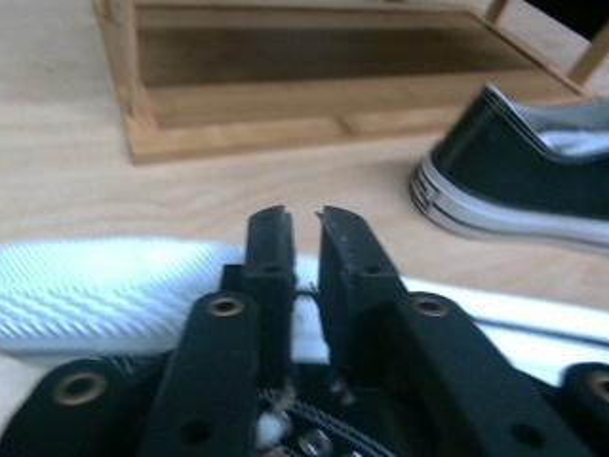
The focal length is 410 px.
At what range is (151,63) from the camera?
30.9 centimetres

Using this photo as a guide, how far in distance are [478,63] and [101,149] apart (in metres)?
0.382

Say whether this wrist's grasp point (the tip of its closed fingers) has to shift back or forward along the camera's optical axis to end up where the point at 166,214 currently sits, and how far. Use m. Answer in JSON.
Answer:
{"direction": "forward", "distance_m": 0.112}

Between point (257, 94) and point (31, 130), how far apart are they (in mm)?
159

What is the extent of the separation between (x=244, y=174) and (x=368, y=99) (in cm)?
14.6

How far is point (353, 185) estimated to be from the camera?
0.278 metres

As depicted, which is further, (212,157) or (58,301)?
(212,157)

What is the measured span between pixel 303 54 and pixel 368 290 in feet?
1.115

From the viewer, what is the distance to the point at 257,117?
29.7 centimetres

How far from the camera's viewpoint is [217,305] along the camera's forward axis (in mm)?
73

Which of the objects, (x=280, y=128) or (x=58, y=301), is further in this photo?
(x=280, y=128)

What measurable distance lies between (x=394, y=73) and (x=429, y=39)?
105 millimetres

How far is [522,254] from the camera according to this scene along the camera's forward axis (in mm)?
275

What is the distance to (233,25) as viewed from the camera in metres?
0.379

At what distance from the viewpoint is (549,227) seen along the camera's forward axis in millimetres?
268

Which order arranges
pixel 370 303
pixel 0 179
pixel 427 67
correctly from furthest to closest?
1. pixel 427 67
2. pixel 0 179
3. pixel 370 303

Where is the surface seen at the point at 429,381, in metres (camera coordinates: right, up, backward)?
(0.017, -0.022, -0.060)

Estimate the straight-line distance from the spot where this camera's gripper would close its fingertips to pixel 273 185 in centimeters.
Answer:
15.2

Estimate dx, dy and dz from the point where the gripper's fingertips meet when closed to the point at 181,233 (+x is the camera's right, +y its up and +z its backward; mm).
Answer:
(-66, 4, -106)

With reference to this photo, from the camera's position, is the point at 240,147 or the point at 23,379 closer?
the point at 23,379

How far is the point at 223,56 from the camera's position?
341 mm

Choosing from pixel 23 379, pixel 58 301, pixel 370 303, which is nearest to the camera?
pixel 370 303

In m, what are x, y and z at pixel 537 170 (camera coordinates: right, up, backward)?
(0.130, 0.033, -0.244)

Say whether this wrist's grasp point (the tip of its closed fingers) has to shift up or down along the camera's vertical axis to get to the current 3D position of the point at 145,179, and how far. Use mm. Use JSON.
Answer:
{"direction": "up", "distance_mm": 35}

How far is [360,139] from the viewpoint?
31.1 centimetres

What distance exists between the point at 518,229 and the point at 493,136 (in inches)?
2.62

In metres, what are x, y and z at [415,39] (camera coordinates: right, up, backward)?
(0.117, 0.201, -0.450)
